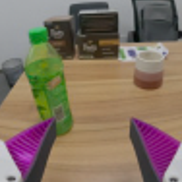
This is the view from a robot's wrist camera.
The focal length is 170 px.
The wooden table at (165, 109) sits 356 millimeters from the camera.
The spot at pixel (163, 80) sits 449 millimeters from the camera.
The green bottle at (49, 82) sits 252 millimeters from the camera.
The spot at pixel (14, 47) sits 1910 millimeters from the camera.
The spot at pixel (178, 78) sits 447 millimeters from the camera.
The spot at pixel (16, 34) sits 1803 millimeters from the camera.
